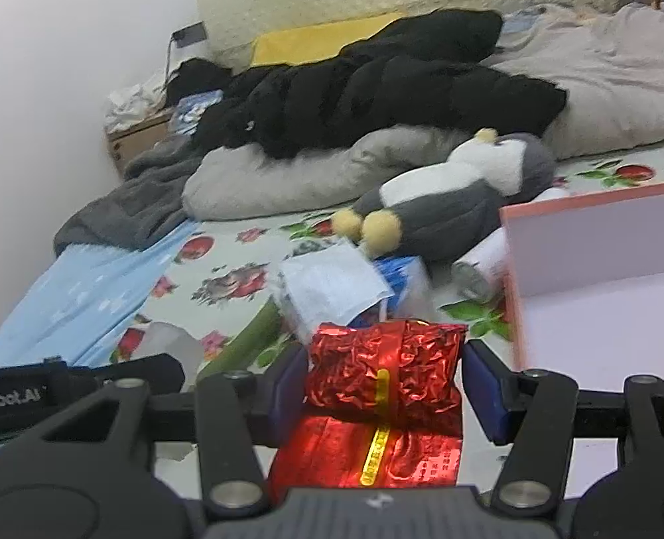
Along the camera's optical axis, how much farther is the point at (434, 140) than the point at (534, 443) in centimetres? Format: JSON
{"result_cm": 69.9}
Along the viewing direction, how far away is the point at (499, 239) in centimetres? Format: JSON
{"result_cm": 54.5}
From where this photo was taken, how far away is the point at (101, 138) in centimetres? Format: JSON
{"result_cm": 184.8}
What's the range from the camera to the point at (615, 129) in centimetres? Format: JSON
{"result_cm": 70.2}
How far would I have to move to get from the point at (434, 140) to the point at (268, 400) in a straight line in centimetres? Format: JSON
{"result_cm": 73.0}
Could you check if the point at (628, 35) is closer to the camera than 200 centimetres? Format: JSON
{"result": true}
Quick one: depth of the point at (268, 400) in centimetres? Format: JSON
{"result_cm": 9.9}
